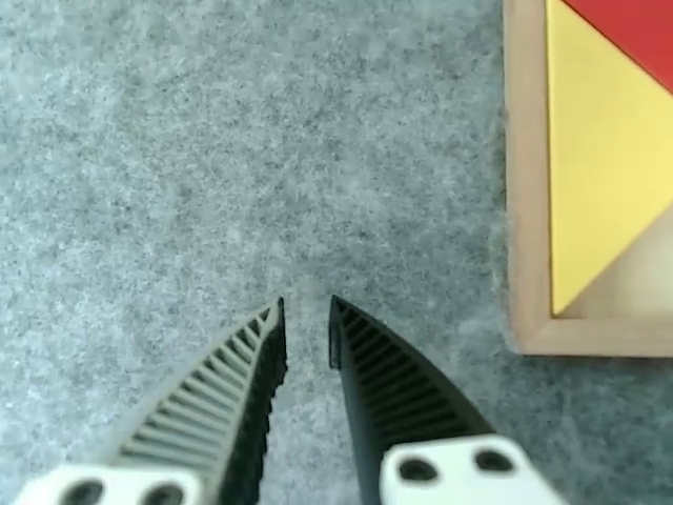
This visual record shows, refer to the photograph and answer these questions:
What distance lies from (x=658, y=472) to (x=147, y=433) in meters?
0.149

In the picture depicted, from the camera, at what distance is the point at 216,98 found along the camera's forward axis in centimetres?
16.5

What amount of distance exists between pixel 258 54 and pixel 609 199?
4.77 inches

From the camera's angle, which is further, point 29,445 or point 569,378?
point 29,445

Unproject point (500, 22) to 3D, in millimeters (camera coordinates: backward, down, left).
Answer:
(-156, -75, -54)

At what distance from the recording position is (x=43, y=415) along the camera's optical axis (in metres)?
0.168

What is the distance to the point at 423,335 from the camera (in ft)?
0.504

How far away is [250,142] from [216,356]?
8.4 cm

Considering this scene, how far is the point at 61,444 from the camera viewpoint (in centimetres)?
16.7

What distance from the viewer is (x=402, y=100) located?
15.8 cm

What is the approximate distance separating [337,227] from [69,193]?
0.318 feet

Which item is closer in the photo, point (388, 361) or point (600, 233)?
point (388, 361)

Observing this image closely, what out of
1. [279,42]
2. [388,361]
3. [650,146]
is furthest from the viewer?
[279,42]

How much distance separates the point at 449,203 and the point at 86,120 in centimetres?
13.0

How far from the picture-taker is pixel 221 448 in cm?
8.0

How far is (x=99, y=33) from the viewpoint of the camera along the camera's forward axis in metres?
0.171

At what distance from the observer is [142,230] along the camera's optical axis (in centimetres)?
16.7

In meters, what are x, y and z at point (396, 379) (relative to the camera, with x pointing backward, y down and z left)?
(-0.096, 0.025, -0.013)

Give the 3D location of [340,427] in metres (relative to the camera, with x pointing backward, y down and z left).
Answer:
(-0.156, 0.057, -0.002)

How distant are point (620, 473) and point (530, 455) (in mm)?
27

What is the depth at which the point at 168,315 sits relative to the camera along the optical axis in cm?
16.5

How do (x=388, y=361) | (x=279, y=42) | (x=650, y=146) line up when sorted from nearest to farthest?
(x=388, y=361)
(x=650, y=146)
(x=279, y=42)

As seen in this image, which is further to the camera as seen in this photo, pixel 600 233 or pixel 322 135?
pixel 322 135
